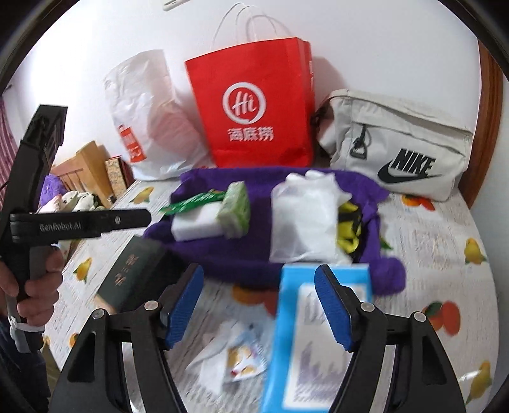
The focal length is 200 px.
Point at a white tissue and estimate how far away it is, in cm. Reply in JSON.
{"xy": [198, 222], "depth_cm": 28.4}
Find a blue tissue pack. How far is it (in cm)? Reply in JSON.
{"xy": [306, 372], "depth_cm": 11.4}
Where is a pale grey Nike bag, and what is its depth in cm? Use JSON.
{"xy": [407, 145], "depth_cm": 25.1}
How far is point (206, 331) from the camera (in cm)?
20.2
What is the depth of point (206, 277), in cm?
25.6
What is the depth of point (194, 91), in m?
0.332
